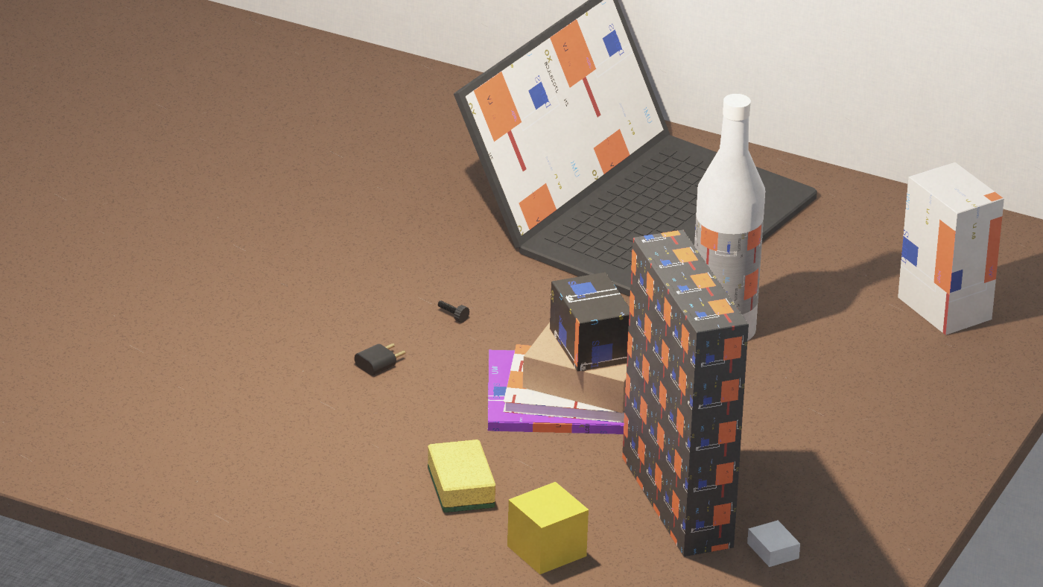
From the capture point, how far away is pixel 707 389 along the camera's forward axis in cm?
454.0

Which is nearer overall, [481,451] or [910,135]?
[481,451]

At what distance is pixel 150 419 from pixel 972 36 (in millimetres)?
1091

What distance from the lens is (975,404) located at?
491.1 cm

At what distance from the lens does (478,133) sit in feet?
16.765

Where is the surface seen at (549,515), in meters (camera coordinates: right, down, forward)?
(0.029, 0.233, 4.604)

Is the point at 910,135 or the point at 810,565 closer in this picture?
the point at 810,565

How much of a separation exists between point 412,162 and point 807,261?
0.512m

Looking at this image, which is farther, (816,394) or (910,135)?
(910,135)

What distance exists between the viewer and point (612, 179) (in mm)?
5277

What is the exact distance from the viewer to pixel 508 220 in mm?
5135

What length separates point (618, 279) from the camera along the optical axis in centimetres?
508.7

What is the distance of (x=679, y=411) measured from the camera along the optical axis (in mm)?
4590

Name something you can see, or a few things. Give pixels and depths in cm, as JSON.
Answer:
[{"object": "cube", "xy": [547, 527], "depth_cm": 459.0}, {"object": "box", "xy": [684, 392], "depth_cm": 456.4}]

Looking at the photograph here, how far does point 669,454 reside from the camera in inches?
182.79

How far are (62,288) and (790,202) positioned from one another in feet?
2.879

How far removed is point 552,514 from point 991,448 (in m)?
0.543

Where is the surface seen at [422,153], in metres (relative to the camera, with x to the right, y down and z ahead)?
(-0.121, -0.171, 5.339)
